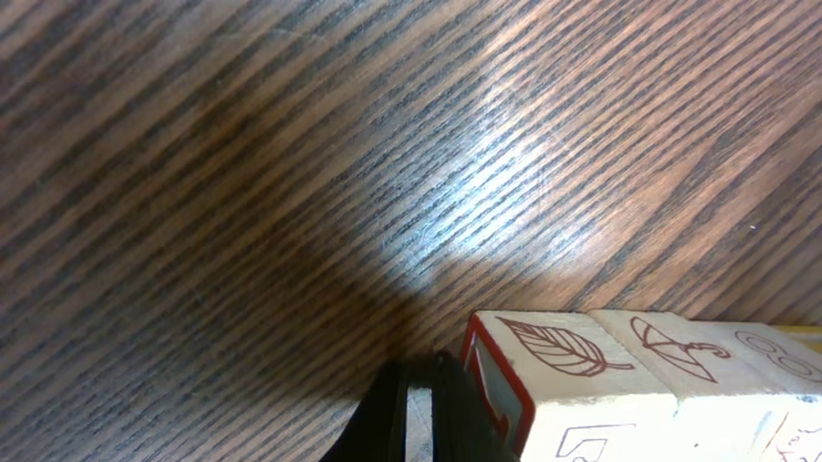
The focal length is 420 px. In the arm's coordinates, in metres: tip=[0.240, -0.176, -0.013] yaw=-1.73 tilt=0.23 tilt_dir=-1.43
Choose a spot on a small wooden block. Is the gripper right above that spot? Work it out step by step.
Small wooden block: pixel (581, 406)
Spot straight below the gripper: (407, 375)
Offset right in the picture ≈ 0.023 m
Offset up in the picture ≈ 0.015 m (measured in the arm's xy plane; from this camera angle, the point appears below the landing spot)
Picture right, in the arm's axes = (cos(yaw), sin(yaw)) = (cos(-1.73), sin(-1.73)) = (-0.159, -0.987)
Picture up, in the arm's axes = (-sin(yaw), cos(yaw)) = (0.987, -0.159)
Move = offset right * picture right + offset up * picture up = 0.023 * (-0.159, -0.987) + 0.015 * (0.987, -0.159) = (0.011, -0.025) m
Goal = tip + move = (0.240, -0.176) + (0.011, -0.025) = (0.251, -0.201) m
Length of the move = sqrt(0.011^2 + (-0.025)^2) = 0.027 m
Lined up (within 0.02 m)? 0.027 >= 0.02, so no
